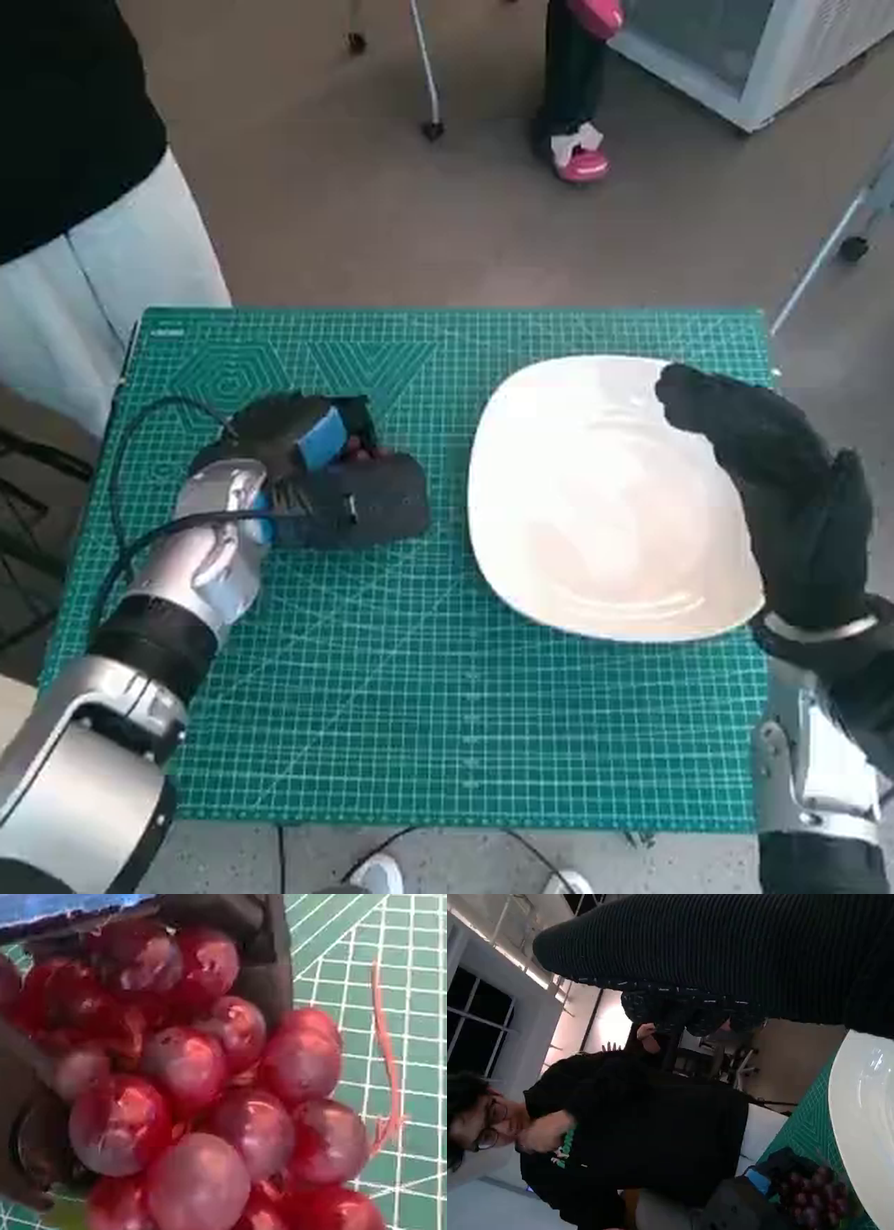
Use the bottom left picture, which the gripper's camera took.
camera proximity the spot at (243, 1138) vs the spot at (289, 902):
the spot at (243, 1138)
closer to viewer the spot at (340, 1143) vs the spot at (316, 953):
the spot at (340, 1143)
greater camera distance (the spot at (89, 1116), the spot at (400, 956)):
the spot at (400, 956)
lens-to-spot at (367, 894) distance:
21 cm
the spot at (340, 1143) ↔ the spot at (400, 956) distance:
10 cm
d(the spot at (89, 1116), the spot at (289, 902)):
14 cm
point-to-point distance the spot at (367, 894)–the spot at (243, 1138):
14 cm
